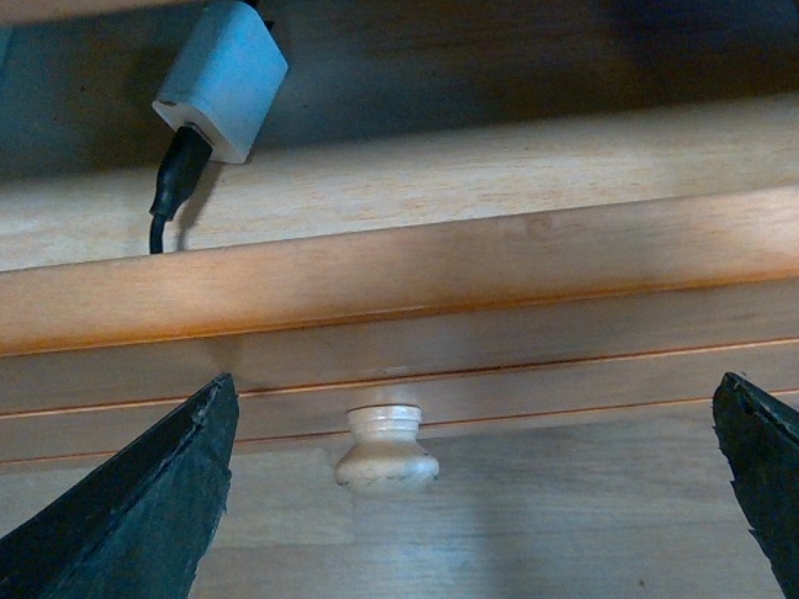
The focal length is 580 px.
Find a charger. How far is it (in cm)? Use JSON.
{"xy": [226, 75], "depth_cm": 19.4}
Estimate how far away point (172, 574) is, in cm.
8.0
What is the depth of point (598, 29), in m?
0.22
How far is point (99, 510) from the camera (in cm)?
6.8
